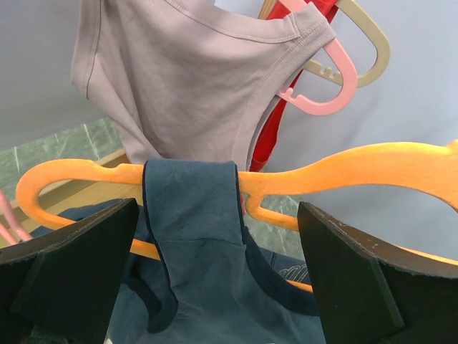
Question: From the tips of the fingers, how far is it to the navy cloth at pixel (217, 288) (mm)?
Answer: 48

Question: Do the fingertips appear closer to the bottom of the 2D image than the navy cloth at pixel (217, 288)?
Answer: no

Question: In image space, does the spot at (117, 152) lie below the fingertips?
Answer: no

